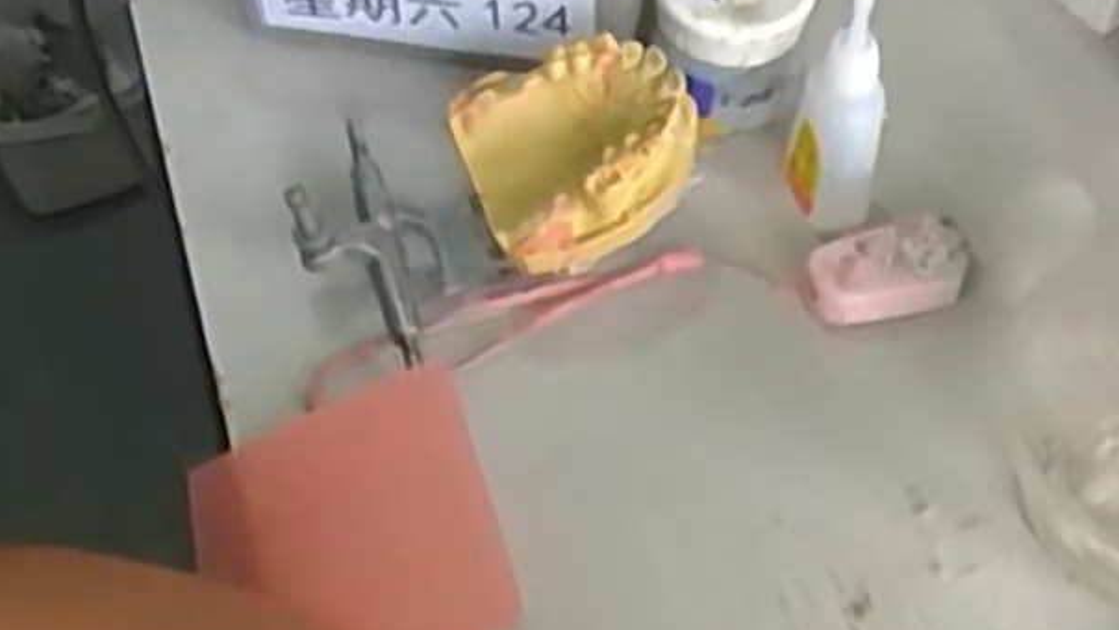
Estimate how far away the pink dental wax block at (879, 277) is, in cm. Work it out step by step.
Edge pixels: (808, 293), (970, 253)
Actual size ≈ 4.9 cm
Size in pixels = √((970 - 808)² + (293 - 253)²) = 167 px
Focal length ≈ 1430 px
Distance from the camera = focal length · actual size / size in pixels = 1430 · 4.9 / 167 = 42.0 cm
